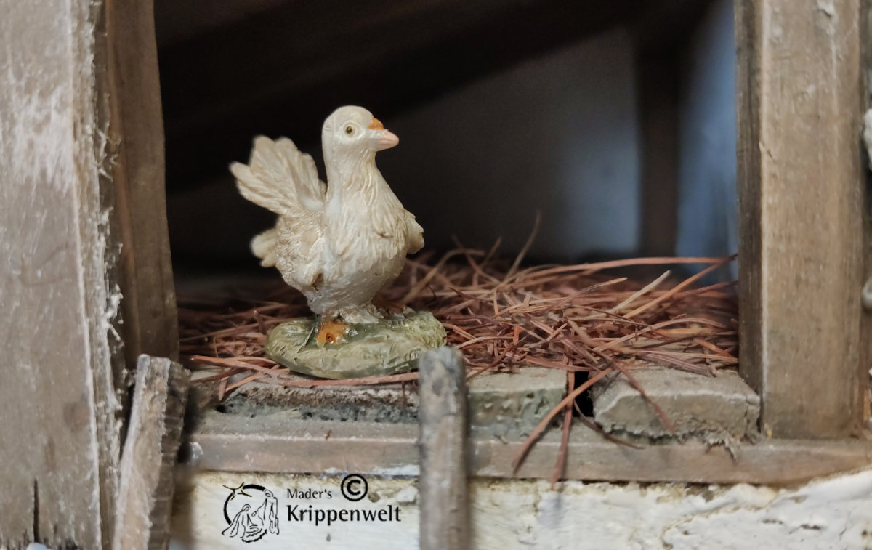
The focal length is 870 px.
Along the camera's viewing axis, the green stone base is 8.0 cm out.
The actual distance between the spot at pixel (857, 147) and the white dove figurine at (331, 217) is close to 4.5 cm.
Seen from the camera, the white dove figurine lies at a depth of 8.0 cm.
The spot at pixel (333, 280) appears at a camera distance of 8.0 cm.
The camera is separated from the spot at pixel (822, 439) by 7.3 cm.
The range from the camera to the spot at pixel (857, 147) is 6.9 cm.
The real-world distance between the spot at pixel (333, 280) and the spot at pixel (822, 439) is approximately 4.4 cm.
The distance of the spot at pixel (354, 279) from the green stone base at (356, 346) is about 0.6 cm.
